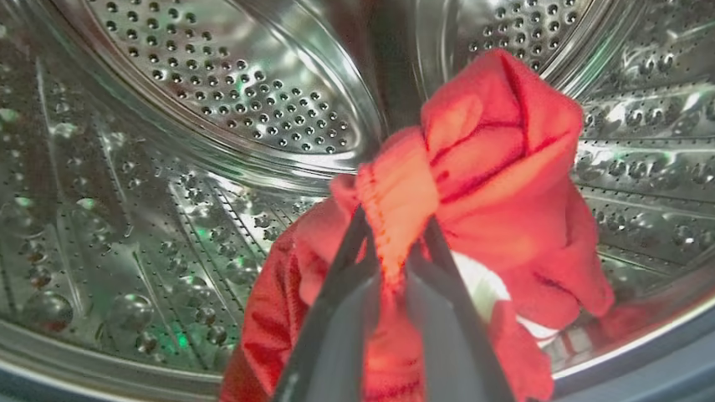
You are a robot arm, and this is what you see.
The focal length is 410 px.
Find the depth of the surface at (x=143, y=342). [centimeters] 21.2
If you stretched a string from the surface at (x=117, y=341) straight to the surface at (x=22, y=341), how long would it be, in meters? 0.040
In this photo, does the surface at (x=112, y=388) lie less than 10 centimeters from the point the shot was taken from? no
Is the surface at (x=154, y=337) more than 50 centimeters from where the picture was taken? no
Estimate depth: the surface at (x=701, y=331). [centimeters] 15.4
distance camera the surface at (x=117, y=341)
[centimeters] 20.4
